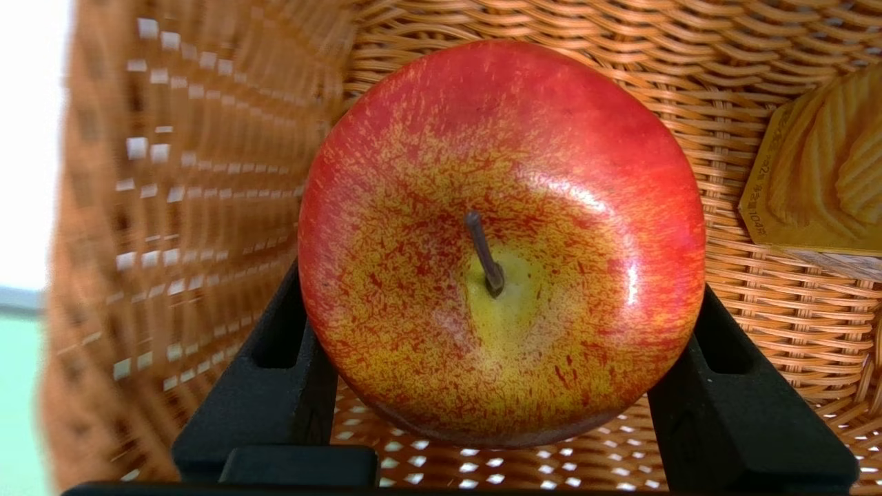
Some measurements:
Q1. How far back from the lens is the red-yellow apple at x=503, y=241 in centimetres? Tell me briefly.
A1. I'd say 6.9 centimeters.

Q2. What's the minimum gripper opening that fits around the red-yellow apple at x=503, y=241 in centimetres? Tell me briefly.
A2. Probably around 6.6 centimeters.

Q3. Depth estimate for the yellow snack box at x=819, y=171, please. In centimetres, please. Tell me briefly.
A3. The yellow snack box at x=819, y=171 sits about 13.4 centimeters away.

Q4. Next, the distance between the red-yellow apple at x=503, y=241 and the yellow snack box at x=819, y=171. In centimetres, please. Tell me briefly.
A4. roughly 12.5 centimeters

